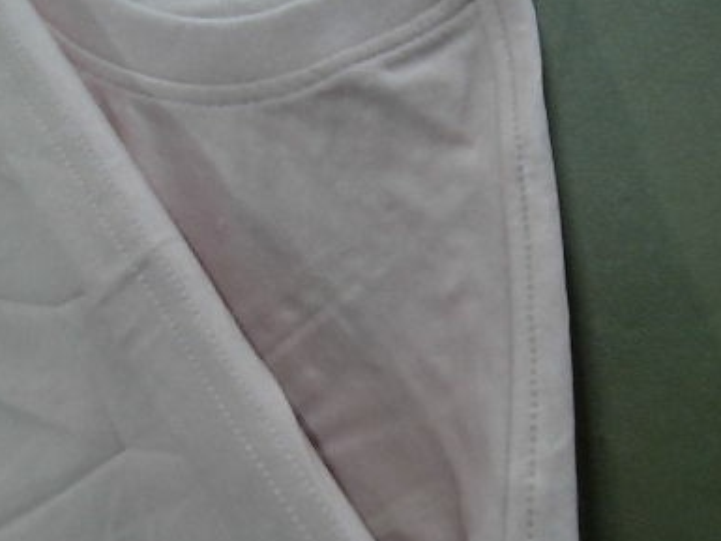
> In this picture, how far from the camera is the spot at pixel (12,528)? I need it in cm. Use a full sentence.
The distance from the camera to the spot at pixel (12,528) is 22 cm.
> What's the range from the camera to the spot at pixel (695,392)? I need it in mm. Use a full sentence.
The spot at pixel (695,392) has a depth from the camera of 176 mm.
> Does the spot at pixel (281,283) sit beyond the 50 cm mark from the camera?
nope
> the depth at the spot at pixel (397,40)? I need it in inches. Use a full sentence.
The spot at pixel (397,40) appears at a camera distance of 8 in.
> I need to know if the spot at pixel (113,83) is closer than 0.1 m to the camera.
nope
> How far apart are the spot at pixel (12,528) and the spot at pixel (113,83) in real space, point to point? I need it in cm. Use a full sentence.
A string stretched from the spot at pixel (12,528) to the spot at pixel (113,83) would measure 11 cm.
